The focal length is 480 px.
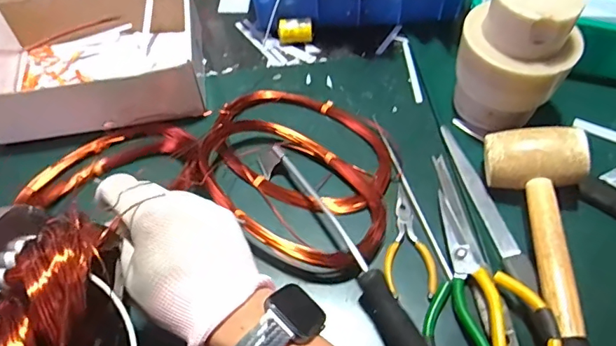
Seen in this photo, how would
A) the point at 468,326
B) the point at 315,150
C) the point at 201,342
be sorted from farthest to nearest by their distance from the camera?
the point at 315,150 > the point at 468,326 > the point at 201,342

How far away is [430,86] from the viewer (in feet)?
1.944

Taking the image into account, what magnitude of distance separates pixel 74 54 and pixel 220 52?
0.191 meters

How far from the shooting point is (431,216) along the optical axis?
1.582 feet

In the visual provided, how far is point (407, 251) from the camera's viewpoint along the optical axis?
18.32 inches

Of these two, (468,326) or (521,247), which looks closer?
(468,326)

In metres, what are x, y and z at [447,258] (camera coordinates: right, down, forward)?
(0.130, 0.080, 0.449)

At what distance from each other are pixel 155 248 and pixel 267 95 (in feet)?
1.015

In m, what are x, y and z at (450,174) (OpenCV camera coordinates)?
(0.152, 0.001, 0.512)

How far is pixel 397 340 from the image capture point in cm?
39.2

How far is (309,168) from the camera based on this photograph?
518 mm

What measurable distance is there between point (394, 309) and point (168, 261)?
0.632ft

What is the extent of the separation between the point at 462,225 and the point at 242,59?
364 mm

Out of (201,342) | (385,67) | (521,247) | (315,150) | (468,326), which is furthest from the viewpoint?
(385,67)

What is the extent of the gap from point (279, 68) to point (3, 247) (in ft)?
1.353

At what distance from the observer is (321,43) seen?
26.18 inches

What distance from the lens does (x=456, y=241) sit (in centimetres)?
45.6

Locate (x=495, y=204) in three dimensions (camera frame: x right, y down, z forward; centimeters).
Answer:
(18.8, 3.1, 48.1)

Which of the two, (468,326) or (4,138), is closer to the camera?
(468,326)

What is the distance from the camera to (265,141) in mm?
545

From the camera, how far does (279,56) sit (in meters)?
0.648

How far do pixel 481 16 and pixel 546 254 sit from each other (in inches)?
9.77

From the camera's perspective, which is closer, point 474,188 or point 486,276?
point 486,276
